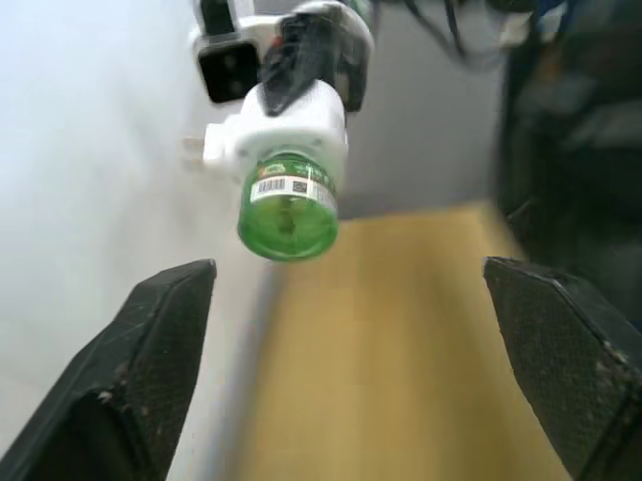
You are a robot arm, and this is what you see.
Relative to the camera, is the spot at 570,445 nearer than the bottle seen at 289,206? Format: JSON
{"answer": true}
Need the camera-distance difference: the spot at 200,56 minus the spot at 130,306. [centimeters] Format: JSON
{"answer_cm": 16.4}
please estimate depth for the spot at 331,116
[centimeters] Format: JSON
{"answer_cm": 16.4}
distance camera the spot at 260,342
[centimeters] Format: JSON
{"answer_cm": 46.6}
